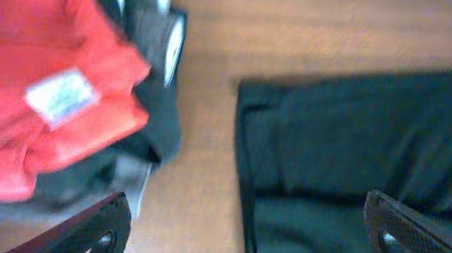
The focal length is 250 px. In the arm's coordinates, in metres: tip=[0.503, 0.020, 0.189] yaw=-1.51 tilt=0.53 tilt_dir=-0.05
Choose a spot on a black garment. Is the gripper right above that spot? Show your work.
Black garment: pixel (342, 138)
Where the gripper would land: (236, 157)
Offset right in the picture ≈ 0.127 m
Offset up in the picture ≈ 0.023 m
Picture right, in the arm's axes = (cos(yaw), sin(yaw)) = (cos(-1.51), sin(-1.51)) = (0.061, -0.998)
Picture up, in the arm's axes = (-sin(yaw), cos(yaw)) = (0.998, 0.061)
Move = offset right * picture right + offset up * picture up = 0.127 * (0.061, -0.998) + 0.023 * (0.998, 0.061) = (0.031, -0.125) m
Target = tip + move = (0.503, 0.020) + (0.031, -0.125) = (0.534, -0.105) m
Length of the move = sqrt(0.031^2 + (-0.125)^2) = 0.129 m
Lined up (within 0.02 m)? 0.129 >= 0.02, so no
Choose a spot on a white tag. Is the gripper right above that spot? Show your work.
White tag: pixel (59, 96)
Where the gripper would land: (236, 157)
Offset right in the picture ≈ -0.125 m
Offset up in the picture ≈ 0.051 m
Picture right, in the arm's axes = (cos(yaw), sin(yaw)) = (cos(-1.51), sin(-1.51)) = (0.061, -0.998)
Picture up, in the arm's axes = (-sin(yaw), cos(yaw)) = (0.998, 0.061)
Move = offset right * picture right + offset up * picture up = -0.125 * (0.061, -0.998) + 0.051 * (0.998, 0.061) = (0.043, 0.128) m
Target = tip + move = (0.503, 0.020) + (0.043, 0.128) = (0.546, 0.148) m
Length of the move = sqrt(0.043^2 + 0.128^2) = 0.135 m
Lined up (within 0.02 m)? 0.135 >= 0.02, so no
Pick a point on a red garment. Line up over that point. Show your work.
Red garment: pixel (59, 37)
Where the gripper would land: (236, 157)
Offset right in the picture ≈ -0.134 m
Offset up in the picture ≈ 0.095 m
Picture right, in the arm's axes = (cos(yaw), sin(yaw)) = (cos(-1.51), sin(-1.51)) = (0.061, -0.998)
Picture up, in the arm's axes = (-sin(yaw), cos(yaw)) = (0.998, 0.061)
Move = offset right * picture right + offset up * picture up = -0.134 * (0.061, -0.998) + 0.095 * (0.998, 0.061) = (0.087, 0.140) m
Target = tip + move = (0.503, 0.020) + (0.087, 0.140) = (0.590, 0.160) m
Length of the move = sqrt(0.087^2 + 0.140^2) = 0.165 m
Lined up already (within 0.02 m)? 0.165 >= 0.02, so no
